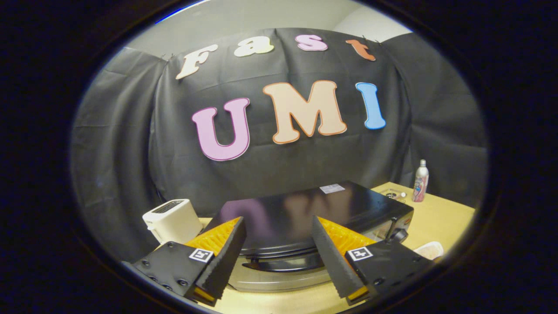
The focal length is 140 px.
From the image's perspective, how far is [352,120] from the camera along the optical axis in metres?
0.59

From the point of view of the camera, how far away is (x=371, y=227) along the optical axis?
0.463 feet

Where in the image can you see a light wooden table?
(440, 218)

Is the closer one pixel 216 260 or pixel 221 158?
pixel 216 260

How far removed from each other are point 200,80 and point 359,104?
81.8 centimetres

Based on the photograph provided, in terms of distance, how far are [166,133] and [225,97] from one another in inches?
15.33

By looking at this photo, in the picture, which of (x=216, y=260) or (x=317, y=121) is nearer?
(x=216, y=260)

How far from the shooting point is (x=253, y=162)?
0.60m

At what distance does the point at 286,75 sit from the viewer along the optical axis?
1.778ft

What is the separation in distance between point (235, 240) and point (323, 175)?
22.64 inches

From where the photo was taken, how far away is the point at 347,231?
0.328 feet

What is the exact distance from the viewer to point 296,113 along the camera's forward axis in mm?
571

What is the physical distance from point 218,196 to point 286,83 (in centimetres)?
68.2

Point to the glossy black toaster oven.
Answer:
(312, 211)

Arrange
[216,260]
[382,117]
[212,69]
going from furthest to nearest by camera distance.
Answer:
[382,117], [212,69], [216,260]

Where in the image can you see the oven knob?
(397, 235)

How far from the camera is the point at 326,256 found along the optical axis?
83 mm

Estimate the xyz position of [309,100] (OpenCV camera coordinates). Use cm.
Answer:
(12.3, -31.1, 56.3)

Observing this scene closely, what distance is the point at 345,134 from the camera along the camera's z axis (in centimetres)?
60.1

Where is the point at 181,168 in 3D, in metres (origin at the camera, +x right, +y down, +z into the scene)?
(-0.508, 0.031, 0.594)
